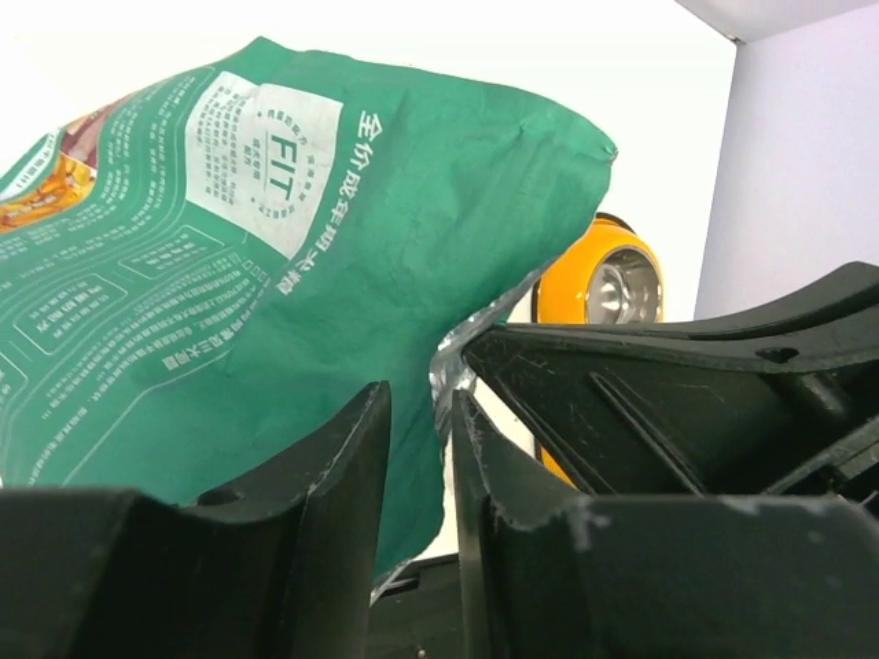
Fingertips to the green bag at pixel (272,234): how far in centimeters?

From the end effector fingertips to the green bag it is 8.1 centimetres.

